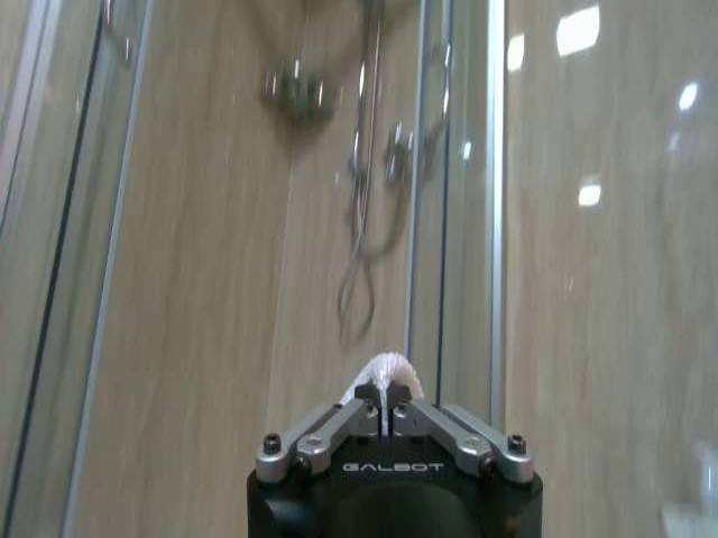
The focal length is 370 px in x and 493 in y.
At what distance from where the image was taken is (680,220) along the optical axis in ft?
2.156

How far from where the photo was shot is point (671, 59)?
68.8cm

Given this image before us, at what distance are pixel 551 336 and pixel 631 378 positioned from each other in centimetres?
13.6

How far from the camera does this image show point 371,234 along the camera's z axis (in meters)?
1.003

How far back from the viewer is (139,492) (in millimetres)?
811

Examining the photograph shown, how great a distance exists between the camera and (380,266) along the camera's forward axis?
3.209 feet

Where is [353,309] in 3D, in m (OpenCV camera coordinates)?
(-0.026, 0.068, 0.998)

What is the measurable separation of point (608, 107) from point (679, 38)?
0.135 metres

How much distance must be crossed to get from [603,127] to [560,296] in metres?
0.270

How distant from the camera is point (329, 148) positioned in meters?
1.064

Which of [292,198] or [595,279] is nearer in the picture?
[595,279]

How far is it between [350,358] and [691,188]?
0.753 m

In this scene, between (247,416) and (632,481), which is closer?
(632,481)

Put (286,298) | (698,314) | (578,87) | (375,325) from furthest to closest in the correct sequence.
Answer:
(286,298)
(375,325)
(578,87)
(698,314)

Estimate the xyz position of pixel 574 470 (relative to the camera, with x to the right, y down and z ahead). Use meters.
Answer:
(0.385, 0.265, 0.668)

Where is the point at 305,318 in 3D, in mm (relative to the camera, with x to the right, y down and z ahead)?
(-171, 94, 1083)

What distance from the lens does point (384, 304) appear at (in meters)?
0.959

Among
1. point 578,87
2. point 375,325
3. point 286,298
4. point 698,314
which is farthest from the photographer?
point 286,298

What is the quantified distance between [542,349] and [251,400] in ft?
2.501

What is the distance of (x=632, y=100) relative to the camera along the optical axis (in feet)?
2.322

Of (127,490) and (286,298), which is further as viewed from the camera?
(286,298)

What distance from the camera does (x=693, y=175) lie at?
25.68 inches

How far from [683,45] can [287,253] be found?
3.279 ft
